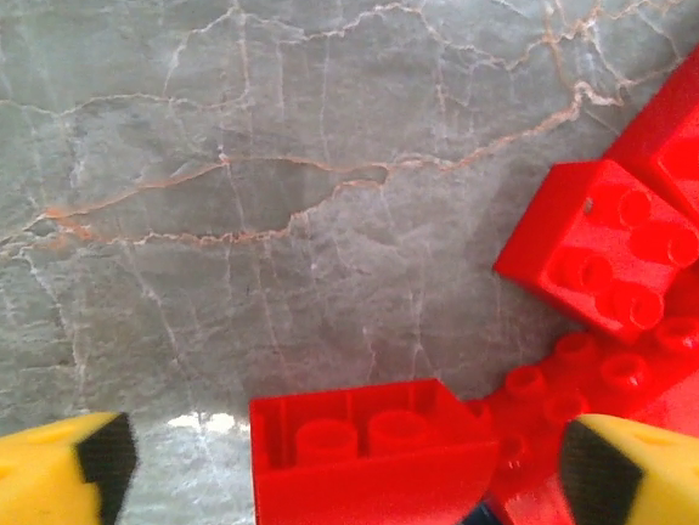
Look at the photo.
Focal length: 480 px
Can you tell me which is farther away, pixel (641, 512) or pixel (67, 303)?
Pixel (67, 303).

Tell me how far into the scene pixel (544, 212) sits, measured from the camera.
0.114 m.

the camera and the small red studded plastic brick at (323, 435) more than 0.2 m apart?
No.

